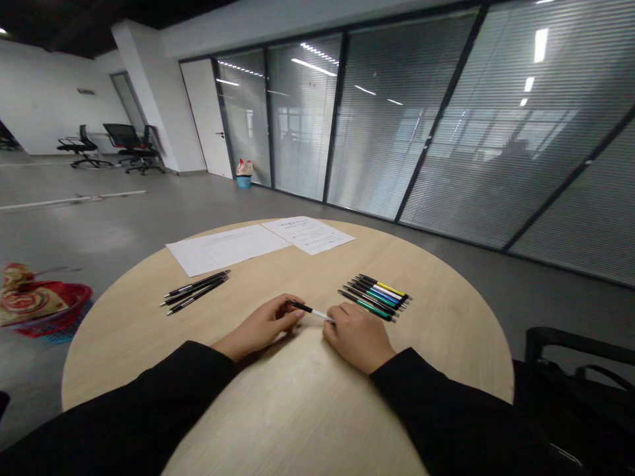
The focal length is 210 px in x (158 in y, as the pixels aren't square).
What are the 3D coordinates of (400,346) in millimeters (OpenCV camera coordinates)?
(149, 257, 373)

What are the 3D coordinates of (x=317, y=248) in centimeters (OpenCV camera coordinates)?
(-0.1, 4.3, 67.5)

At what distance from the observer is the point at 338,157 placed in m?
2.795

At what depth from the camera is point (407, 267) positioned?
23.75 inches

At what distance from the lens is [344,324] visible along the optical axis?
0.327 metres

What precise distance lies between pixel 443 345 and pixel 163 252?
2.355ft

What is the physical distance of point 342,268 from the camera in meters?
0.577

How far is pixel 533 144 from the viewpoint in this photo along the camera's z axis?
553.5 cm

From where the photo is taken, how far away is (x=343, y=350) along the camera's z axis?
31.6 cm

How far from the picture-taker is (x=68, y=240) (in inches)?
78.07

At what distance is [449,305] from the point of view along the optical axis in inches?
18.93

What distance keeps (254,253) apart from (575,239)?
2915 millimetres

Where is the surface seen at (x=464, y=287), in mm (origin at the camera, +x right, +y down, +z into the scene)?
(381, 172, 539)

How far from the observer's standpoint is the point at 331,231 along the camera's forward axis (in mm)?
788
